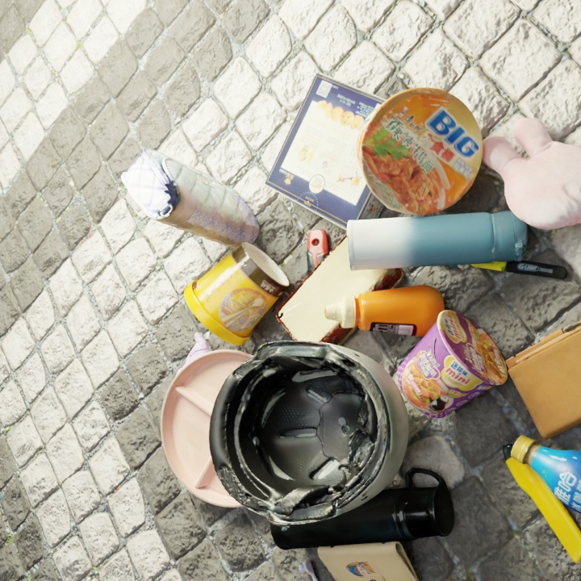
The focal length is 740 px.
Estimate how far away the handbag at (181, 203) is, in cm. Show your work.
Edge pixels: (124, 171), (257, 236)
Real span across the view ~ 21.9 cm
Apparent span = sqrt((257 - 124)**2 + (236 - 171)**2) = 148 px
Depth = focal length * real span / apparent span = 740 * 21.9 / 148 = 109.5 cm
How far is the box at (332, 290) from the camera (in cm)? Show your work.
Edge pixels: (277, 318), (402, 272)
Real span across the view ~ 18.1 cm
Apparent span = sqrt((402 - 277)**2 + (318 - 272)**2) = 133 px
Depth = focal length * real span / apparent span = 740 * 18.1 / 133 = 100.7 cm
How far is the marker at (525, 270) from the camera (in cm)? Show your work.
Edge pixels: (471, 264), (568, 276)
Real span across the view ~ 12.0 cm
Apparent span = sqrt((568 - 471)**2 + (276 - 264)**2) = 98 px
Depth = focal length * real span / apparent span = 740 * 12.0 / 98 = 90.6 cm
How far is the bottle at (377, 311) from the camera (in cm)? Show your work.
Edge pixels: (324, 309), (444, 309)
Real span across the view ~ 15.3 cm
Apparent span = 444 - 324 = 120 px
Depth = focal length * real span / apparent span = 740 * 15.3 / 120 = 94.3 cm
